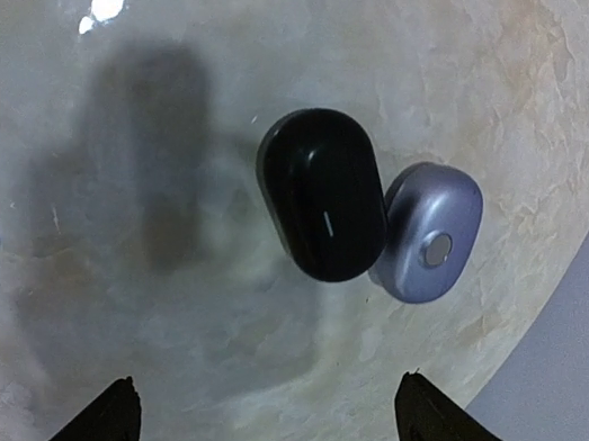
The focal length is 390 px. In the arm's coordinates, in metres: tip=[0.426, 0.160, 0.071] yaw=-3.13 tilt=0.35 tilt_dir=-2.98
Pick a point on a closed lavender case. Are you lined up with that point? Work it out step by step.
Closed lavender case: at (429, 233)
Where the gripper would land: (212, 285)
Gap right in the image ~ 0.083 m
Gap up in the image ~ 0.018 m
Image right, in the arm's axes = (cos(yaw), sin(yaw)) = (cos(-3.13), sin(-3.13)) = (-1.000, -0.012)
Image up, in the arm's axes = (-sin(yaw), cos(yaw)) = (0.012, -1.000)
Move = gap right * image right + gap up * image up = 0.083 * (-1.000, -0.012) + 0.018 * (0.012, -1.000) = (-0.083, -0.019) m
Goal = tip + move = (0.426, 0.160) + (-0.083, -0.019) = (0.343, 0.141) m
Distance to move = sqrt((-0.083)**2 + (-0.019)**2) = 0.085 m
Lined up (within 0.02 m)? 0.085 >= 0.02, so no
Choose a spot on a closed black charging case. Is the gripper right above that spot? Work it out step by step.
Closed black charging case: at (324, 208)
Where the gripper would land: (212, 285)
Gap right in the image ~ 0.033 m
Gap up in the image ~ 0.037 m
Image right, in the arm's axes = (cos(yaw), sin(yaw)) = (cos(-3.13), sin(-3.13)) = (-1.000, -0.012)
Image up, in the arm's axes = (-sin(yaw), cos(yaw)) = (0.012, -1.000)
Move = gap right * image right + gap up * image up = 0.033 * (-1.000, -0.012) + 0.037 * (0.012, -1.000) = (-0.033, -0.037) m
Goal = tip + move = (0.426, 0.160) + (-0.033, -0.037) = (0.393, 0.123) m
Distance to move = sqrt((-0.033)**2 + (-0.037)**2) = 0.050 m
Lined up (within 0.02 m)? 0.050 >= 0.02, so no
